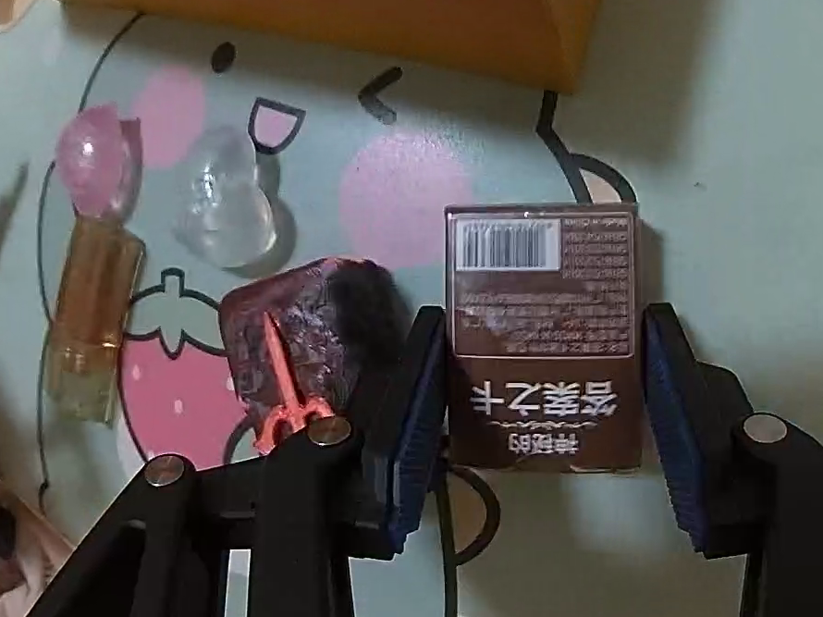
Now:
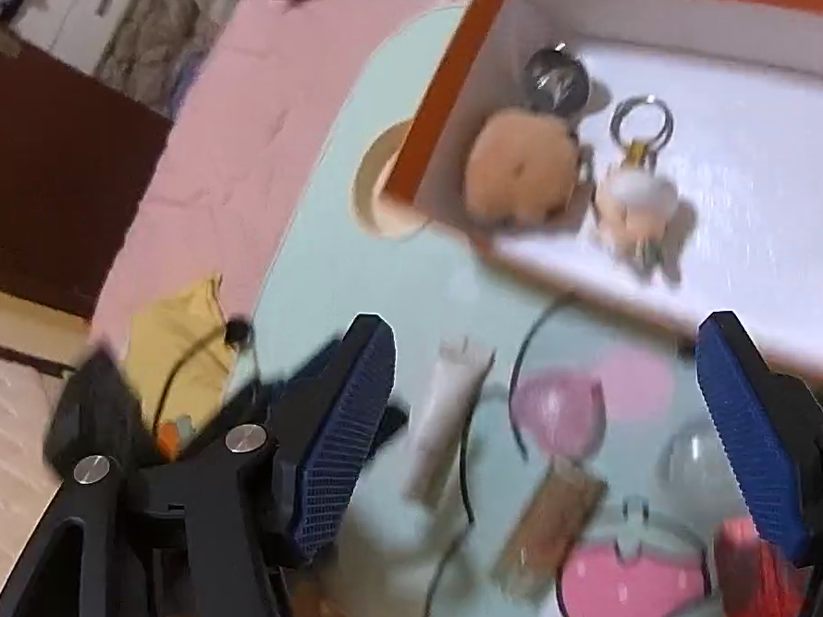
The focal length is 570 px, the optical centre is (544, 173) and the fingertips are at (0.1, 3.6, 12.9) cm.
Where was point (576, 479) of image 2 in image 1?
[105, 242]
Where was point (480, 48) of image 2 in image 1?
out of view
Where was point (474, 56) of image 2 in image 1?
out of view
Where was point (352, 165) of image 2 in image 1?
out of view
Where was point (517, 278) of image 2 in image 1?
[88, 24]
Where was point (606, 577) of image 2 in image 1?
[160, 382]
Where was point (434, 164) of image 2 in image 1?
out of view
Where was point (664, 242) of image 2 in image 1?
out of view
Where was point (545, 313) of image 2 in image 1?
[103, 55]
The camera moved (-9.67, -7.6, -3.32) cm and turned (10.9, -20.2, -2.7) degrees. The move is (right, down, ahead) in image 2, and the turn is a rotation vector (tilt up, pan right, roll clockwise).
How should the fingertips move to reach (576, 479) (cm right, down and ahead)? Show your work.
Match in image 1: (105, 242)
Lens distortion: too large to triangulate
Depth ~ 20.0 cm
Right of the camera ~ 1.3 cm
Down from the camera ~ 12.0 cm
From the fingertips = (right, down, depth) - fingertips = (1.3, 12.0, 20.0) - (0.1, 3.6, 12.9) = (1.2, 8.4, 7.1) cm
Between the fingers? no
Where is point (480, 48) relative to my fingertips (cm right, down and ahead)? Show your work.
Match in image 1: out of view, so can't triangulate
Depth ~ 26.5 cm
Right of the camera ~ -3.0 cm
Down from the camera ~ -6.0 cm
From the fingertips = (right, down, depth) - fingertips = (-3.0, -6.0, 26.5) - (0.1, 3.6, 12.9) = (-3.1, -9.6, 13.6) cm
Between the fingers? no
